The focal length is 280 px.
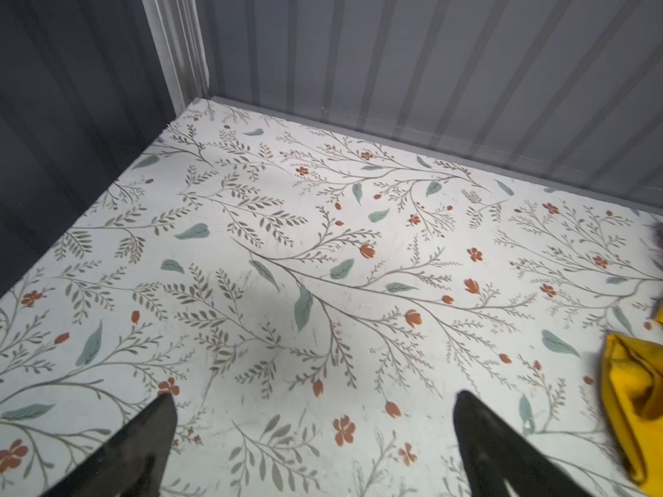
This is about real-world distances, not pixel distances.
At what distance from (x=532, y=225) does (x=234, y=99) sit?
0.449 meters

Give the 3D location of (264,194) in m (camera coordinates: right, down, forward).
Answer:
(-0.076, -0.056, 0.309)

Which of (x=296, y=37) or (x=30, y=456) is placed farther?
(x=296, y=37)

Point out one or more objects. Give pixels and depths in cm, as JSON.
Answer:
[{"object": "table", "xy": [260, 258], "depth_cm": 26.3}]

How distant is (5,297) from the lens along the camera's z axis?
0.206 metres

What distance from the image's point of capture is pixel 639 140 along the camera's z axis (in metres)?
0.375

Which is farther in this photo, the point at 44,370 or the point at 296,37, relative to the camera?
the point at 296,37

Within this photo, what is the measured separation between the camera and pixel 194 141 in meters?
0.340

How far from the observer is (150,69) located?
0.354m

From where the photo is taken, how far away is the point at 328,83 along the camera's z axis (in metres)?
0.396

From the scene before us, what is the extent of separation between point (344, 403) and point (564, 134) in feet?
1.396

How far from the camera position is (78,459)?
16.3cm

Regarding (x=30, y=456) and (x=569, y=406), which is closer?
(x=30, y=456)

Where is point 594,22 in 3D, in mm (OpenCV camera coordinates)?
(267, -216, 303)

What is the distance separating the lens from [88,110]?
0.923ft

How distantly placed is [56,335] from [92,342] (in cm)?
2.8

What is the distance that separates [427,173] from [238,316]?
0.286 m

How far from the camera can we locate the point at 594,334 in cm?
27.3
